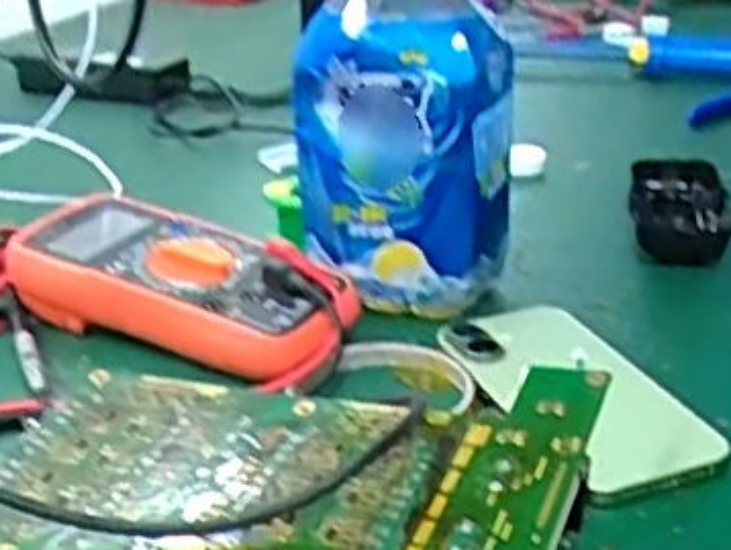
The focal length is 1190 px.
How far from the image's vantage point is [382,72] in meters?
0.553

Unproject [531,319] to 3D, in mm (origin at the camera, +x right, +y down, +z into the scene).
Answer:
(81, 22, 577)

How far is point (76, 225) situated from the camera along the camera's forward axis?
0.625 meters

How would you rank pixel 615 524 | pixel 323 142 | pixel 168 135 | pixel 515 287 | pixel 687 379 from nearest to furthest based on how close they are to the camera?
pixel 615 524, pixel 687 379, pixel 323 142, pixel 515 287, pixel 168 135

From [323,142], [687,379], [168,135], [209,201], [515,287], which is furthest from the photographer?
[168,135]

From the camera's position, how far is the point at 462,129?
55.0 centimetres

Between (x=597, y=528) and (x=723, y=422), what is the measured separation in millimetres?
93

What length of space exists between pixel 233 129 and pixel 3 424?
395 millimetres

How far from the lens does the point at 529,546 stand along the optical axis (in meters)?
0.343

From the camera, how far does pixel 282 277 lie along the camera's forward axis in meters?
0.564

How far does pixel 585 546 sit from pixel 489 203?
0.208 meters

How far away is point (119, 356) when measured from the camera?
580 millimetres

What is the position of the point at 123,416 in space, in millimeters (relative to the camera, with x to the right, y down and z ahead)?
(-88, 51, 432)

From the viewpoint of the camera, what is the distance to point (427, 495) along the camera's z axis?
0.369 metres

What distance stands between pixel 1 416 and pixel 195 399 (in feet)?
0.428

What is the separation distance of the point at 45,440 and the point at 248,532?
0.102 metres

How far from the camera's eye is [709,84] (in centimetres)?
94.7

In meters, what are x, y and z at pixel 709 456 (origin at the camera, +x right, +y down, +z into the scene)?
(0.140, 0.074, 0.480)

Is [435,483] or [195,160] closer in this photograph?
[435,483]

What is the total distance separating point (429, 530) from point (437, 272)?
0.240 m

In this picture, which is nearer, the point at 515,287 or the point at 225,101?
the point at 515,287

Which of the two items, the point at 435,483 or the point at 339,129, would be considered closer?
the point at 435,483

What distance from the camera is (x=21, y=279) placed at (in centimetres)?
60.0
